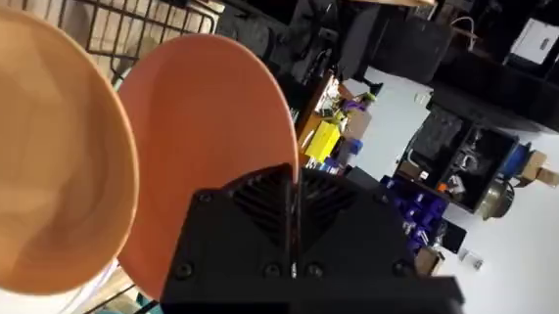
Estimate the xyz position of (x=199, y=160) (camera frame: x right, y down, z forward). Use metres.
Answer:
(-0.050, 0.002, 0.226)

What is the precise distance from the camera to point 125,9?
347mm

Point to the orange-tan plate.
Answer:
[39, 160]

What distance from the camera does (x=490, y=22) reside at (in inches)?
161.95

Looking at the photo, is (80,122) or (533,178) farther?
(533,178)

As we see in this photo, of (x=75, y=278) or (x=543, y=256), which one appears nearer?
(x=75, y=278)

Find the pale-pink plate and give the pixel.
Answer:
(216, 142)

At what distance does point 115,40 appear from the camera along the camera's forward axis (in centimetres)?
35.1

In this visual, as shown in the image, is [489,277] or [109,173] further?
[489,277]

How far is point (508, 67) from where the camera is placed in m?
3.992

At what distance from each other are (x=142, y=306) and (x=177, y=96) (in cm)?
43.3

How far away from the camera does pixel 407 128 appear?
175.98 inches

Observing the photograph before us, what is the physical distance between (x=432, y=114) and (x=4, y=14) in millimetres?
4760

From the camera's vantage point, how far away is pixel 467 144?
14.383 feet

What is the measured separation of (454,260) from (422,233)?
50.5 centimetres

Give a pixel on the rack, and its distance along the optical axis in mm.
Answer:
(118, 14), 342 mm

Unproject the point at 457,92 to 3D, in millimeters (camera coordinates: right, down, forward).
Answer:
(2115, -768, 4170)

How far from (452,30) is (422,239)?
2.687 meters

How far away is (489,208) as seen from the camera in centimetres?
433.5

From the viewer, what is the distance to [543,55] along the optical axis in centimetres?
392.6
